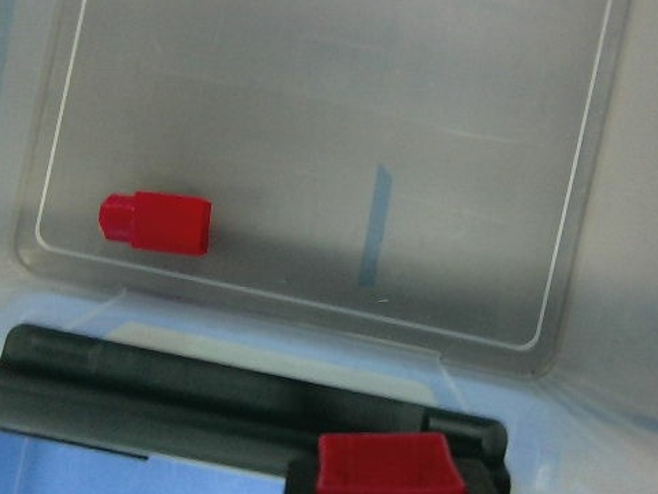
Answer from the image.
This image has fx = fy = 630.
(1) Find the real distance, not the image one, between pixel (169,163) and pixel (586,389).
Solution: 275 mm
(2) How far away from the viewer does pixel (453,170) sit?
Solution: I'd estimate 379 mm.
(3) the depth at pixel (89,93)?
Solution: Around 374 mm.
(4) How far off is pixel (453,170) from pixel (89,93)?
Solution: Just about 218 mm.
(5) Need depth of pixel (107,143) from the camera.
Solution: Depth: 374 mm.
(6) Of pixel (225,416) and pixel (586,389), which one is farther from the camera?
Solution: Pixel (586,389) is the more distant one.
